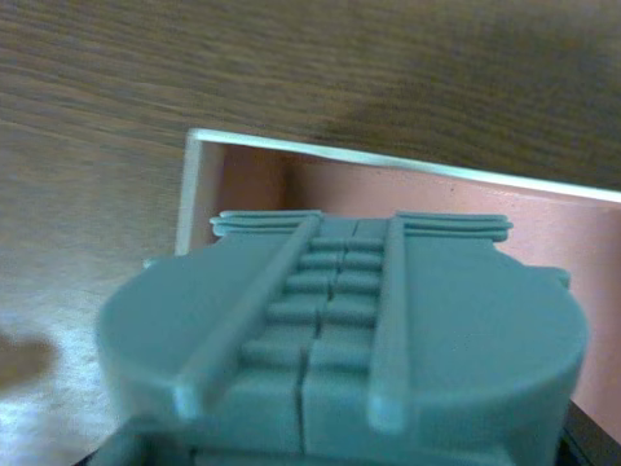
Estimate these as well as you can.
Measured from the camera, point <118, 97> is 197 millimetres away.
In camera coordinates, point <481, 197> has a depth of 175 millimetres.
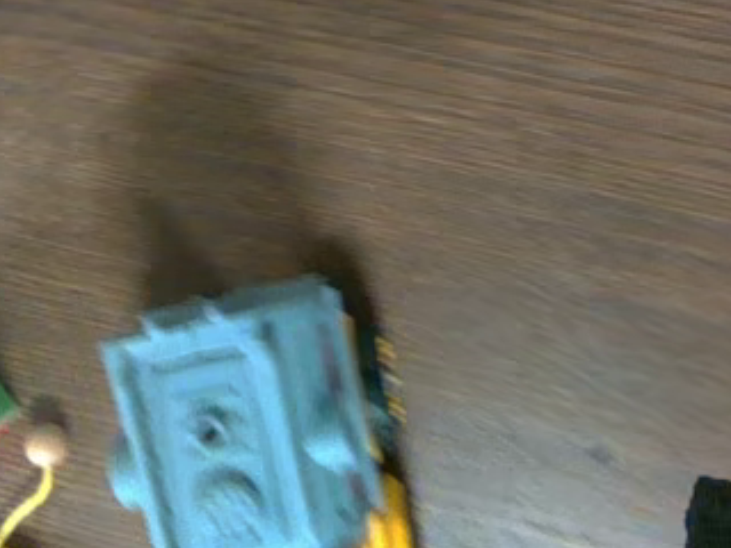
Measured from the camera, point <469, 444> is 208 millimetres away.
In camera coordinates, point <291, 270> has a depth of 204 millimetres.
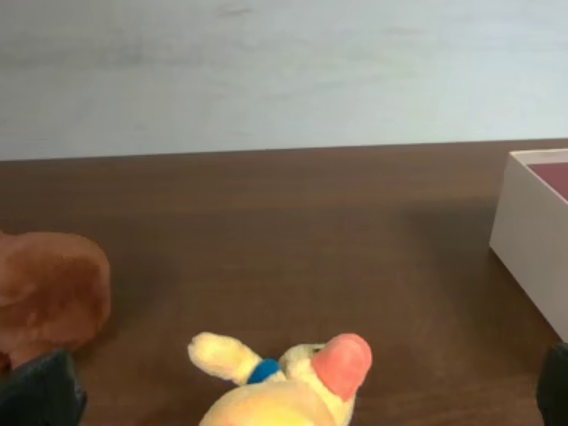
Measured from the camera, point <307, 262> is 408 millimetres away.
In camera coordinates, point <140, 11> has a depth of 520 millimetres.
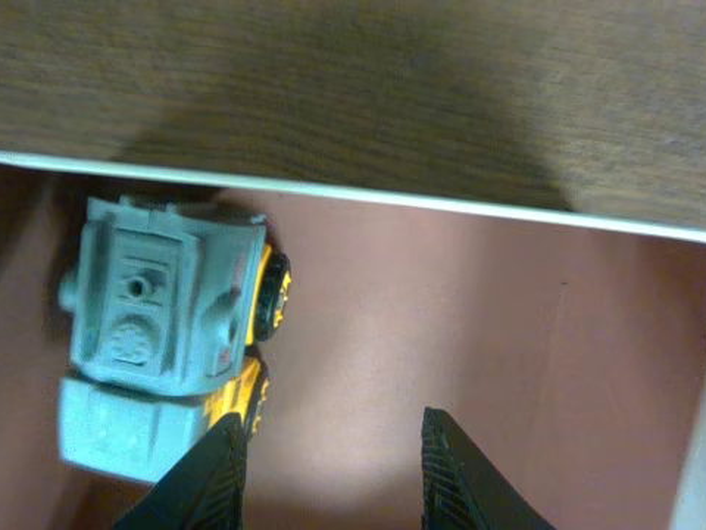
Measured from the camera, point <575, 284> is 195 millimetres away.
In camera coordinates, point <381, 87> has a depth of 182 millimetres.
